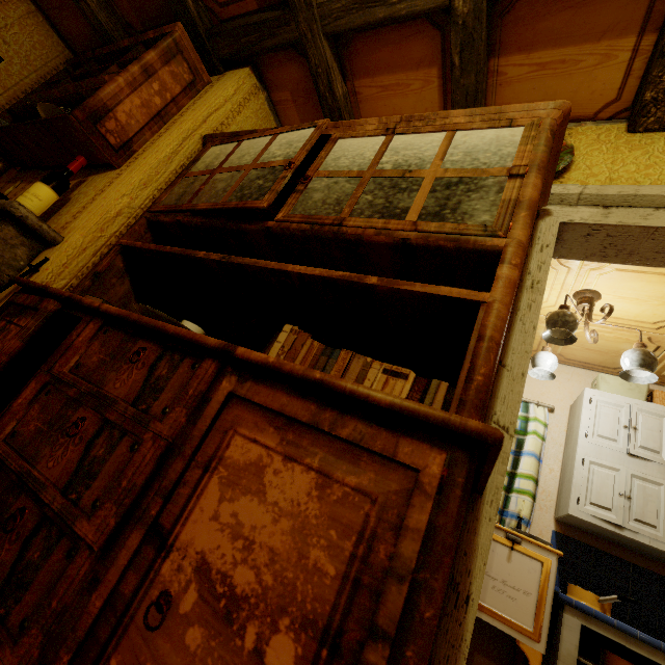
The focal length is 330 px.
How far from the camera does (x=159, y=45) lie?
196cm

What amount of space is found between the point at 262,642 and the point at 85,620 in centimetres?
35

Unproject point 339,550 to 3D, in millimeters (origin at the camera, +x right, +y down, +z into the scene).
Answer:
(11, 362, 553)

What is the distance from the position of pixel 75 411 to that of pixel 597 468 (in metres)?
3.48

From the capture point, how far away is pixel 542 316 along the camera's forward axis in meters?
3.15

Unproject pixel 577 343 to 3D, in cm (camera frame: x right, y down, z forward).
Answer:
(241, 11, 327)

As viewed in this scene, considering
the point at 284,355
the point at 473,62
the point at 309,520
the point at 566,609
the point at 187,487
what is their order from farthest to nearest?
the point at 566,609 → the point at 473,62 → the point at 284,355 → the point at 187,487 → the point at 309,520

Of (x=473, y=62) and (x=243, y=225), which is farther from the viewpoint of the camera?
(x=473, y=62)

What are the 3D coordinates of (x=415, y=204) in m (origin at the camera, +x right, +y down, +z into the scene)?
(0.29, -0.44, 1.15)

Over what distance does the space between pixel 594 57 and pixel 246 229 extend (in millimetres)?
1809

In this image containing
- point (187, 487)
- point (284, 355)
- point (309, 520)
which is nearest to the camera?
point (309, 520)

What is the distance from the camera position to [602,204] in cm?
142

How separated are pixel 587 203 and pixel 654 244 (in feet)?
0.99

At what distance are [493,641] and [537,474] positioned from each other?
1.40 metres

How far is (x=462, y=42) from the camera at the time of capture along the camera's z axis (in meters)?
1.61

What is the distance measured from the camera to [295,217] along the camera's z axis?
131 cm

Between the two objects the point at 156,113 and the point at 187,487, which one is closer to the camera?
the point at 187,487

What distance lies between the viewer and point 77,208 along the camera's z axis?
1774 millimetres

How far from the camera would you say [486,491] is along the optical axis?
1.01m

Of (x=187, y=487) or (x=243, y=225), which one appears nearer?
(x=187, y=487)

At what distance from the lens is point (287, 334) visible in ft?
4.11

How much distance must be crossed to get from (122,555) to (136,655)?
0.52 feet

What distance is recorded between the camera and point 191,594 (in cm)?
58
